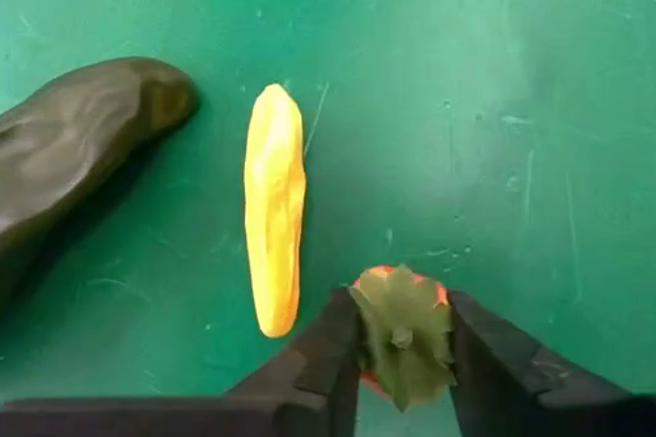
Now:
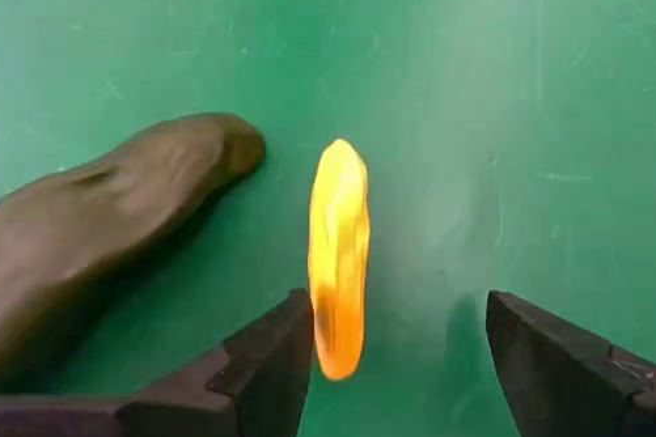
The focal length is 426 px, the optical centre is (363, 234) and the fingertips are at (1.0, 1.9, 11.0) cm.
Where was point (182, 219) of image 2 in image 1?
[103, 179]
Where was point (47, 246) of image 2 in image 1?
out of view
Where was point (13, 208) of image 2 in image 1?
out of view
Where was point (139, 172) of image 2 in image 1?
[49, 128]
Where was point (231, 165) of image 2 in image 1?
[152, 119]
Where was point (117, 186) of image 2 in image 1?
[25, 144]
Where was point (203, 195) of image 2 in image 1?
[126, 151]
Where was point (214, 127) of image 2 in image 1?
[131, 76]
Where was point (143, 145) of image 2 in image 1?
[53, 98]
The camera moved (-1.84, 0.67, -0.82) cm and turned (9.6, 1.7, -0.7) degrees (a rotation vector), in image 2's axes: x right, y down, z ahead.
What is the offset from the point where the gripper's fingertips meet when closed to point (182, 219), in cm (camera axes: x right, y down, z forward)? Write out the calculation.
In image 1: (103, 179)
Lens distortion: small
Corrected for the turn = (103, 179) rotated by (-9.6, -1.7, 0.7) degrees = (88, 247)
Parallax in x = 88 - 182 = -94 px
Pixels from centre = 88 - 363 = -275 px
Depth = (focal length * move right - pixels from centre * move ahead) / parallax = (426 * (-1.84) - (-275) * (-0.82)) / (-94) = (-783.84 - 225.5) / (-94) = -1009.34 / (-94) = 10.7 cm
Right of the camera = (x - centre x) * depth / focal length = (182 - 363) * 10.7 / 426 = -4.5 cm
Down from the camera = (y - centre y) * depth / focal length = (219 - 234) * 10.7 / 426 = -0.4 cm
From the fingertips = (right, down, depth) - fingertips = (-4.5, -0.4, 10.7) - (1.0, 1.9, 11.0) = (-5.5, -2.3, -0.3) cm
Between the fingers? no
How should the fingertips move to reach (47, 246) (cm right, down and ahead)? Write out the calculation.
In image 1: out of view, so can't triangulate
Depth by eye ≈ 9.2 cm
Right of the camera = (x - centre x) * depth / focal length = (47 - 363) * 9.2 / 426 = -6.8 cm
Down from the camera = (y - centre y) * depth / focal length = (246 - 234) * 9.2 / 426 = 0.3 cm
From the fingertips = (right, down, depth) - fingertips = (-6.8, 0.3, 9.2) - (1.0, 1.9, 11.0) = (-7.8, -1.6, -1.8) cm
Between the fingers? no
